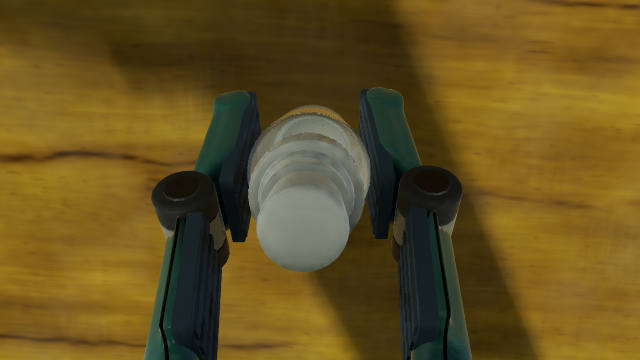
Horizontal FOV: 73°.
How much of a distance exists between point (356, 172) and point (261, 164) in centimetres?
2.1

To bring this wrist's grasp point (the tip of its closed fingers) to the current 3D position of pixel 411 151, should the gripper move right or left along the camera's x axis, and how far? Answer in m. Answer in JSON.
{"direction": "right", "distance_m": 0.028}

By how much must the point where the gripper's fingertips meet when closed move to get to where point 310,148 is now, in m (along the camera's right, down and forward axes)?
(0.001, 0.004, -0.044)

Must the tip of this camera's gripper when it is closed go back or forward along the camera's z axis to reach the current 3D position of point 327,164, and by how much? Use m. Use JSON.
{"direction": "back", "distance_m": 0.047}

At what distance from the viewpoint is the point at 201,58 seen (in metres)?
0.25

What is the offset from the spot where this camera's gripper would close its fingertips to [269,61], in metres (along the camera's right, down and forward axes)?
(-0.026, -0.059, 0.118)

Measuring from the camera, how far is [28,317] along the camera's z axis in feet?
0.94

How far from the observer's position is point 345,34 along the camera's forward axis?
0.823 ft

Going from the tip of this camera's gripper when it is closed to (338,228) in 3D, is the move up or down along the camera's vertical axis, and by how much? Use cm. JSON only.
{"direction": "down", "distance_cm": 1.9}

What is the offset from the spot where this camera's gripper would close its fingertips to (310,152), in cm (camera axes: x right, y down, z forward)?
(0.1, 0.5, -4.5)

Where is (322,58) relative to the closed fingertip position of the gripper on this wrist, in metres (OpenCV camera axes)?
(0.005, -0.061, 0.117)

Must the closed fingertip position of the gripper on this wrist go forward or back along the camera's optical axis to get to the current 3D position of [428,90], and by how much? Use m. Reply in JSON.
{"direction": "forward", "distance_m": 0.122}

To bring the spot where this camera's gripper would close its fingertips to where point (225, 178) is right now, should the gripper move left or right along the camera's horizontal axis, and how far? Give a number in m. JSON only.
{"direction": "left", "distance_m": 0.020}

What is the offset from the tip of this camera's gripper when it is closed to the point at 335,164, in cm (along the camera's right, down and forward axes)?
(0.7, 0.7, -4.5)

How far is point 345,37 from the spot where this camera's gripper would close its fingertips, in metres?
0.14

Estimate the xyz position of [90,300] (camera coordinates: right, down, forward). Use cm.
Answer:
(-15.1, 7.9, 28.3)

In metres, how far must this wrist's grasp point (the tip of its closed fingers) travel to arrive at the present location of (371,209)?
0.03

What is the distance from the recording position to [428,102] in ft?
0.85
